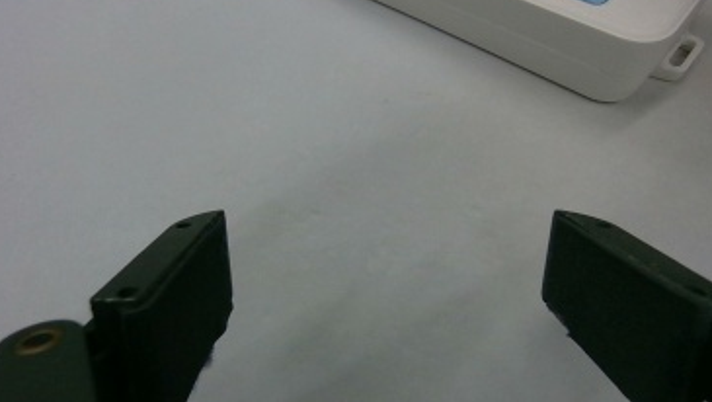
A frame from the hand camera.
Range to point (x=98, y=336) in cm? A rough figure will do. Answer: 6 cm.
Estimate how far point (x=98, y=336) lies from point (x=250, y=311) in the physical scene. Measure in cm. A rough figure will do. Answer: 7 cm.
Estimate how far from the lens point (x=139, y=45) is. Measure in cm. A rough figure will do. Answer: 20 cm.
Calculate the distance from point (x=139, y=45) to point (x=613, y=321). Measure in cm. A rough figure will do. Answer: 22 cm.
